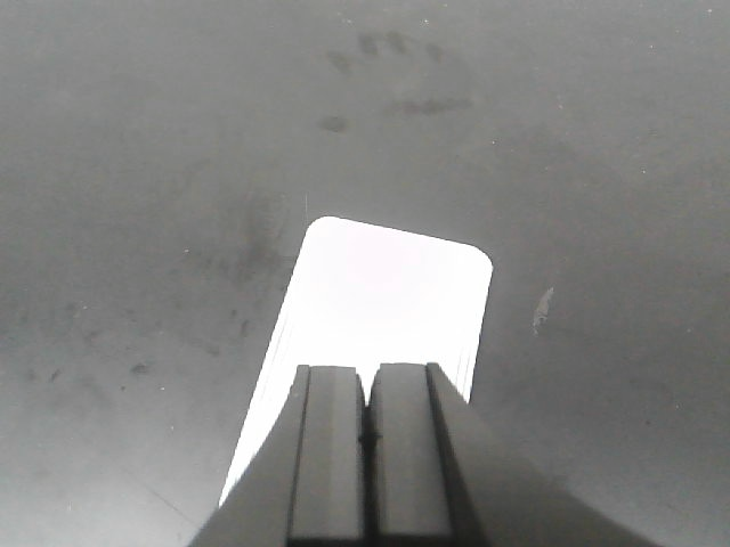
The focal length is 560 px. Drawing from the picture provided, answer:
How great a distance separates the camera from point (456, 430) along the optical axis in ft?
0.29

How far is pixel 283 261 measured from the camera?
0.45 metres

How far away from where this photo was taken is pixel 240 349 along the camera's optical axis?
1.382ft

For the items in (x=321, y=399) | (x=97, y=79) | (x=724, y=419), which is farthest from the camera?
(x=97, y=79)

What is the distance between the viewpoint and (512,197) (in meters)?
0.47

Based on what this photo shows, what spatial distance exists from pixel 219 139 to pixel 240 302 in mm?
157

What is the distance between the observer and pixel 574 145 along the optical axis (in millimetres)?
484

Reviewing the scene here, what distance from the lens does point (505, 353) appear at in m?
0.41

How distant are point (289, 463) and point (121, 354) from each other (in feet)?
1.25

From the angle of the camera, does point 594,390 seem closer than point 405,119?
Yes

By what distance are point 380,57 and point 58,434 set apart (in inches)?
16.20

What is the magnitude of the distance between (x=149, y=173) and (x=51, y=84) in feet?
0.49

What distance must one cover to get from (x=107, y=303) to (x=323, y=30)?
1.058 ft

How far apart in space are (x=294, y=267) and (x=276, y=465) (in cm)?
36.7

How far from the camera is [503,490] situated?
0.07 metres

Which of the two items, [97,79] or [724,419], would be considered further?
[97,79]

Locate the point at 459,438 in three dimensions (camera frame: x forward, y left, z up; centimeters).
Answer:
(8.5, -1.4, -2.8)

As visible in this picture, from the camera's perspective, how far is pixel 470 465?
7.8 centimetres

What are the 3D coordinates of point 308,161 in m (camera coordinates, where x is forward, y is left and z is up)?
(0.489, 0.047, 0.081)

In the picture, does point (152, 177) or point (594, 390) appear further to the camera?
point (152, 177)

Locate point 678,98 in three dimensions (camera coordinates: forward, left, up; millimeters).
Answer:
(501, -277, 137)

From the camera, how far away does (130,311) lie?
1.434 feet

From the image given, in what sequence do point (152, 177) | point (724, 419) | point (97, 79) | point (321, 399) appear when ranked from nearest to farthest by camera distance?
point (321, 399) → point (724, 419) → point (152, 177) → point (97, 79)
